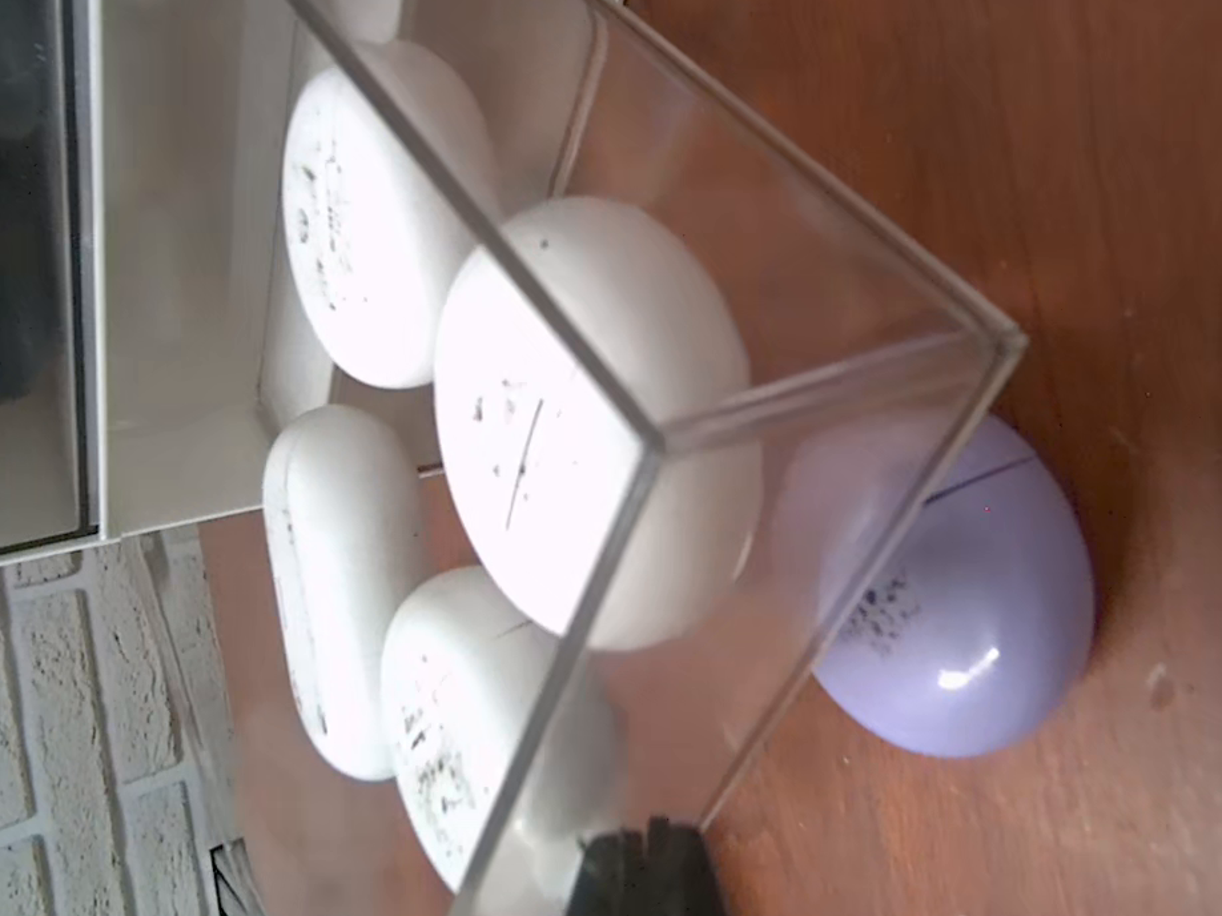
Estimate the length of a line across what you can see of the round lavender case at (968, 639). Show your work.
Actual size ~ 4.0 cm
Edge pixels: (899, 744), (1063, 495)
Apparent size = sqrt((1063 - 899)**2 + (744 - 495)**2) = 298 px
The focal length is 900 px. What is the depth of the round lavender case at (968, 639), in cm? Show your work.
Distance = focal length * actual size / apparent size = 900 * 4.0 / 298 = 12.1 cm
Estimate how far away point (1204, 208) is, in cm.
10.5
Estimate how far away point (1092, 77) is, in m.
0.11
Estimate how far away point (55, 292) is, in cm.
15.9
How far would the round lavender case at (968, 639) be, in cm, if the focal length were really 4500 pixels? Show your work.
Distance = focal length * actual size / apparent size = 4500 * 4.0 / 298 = 60.4 cm
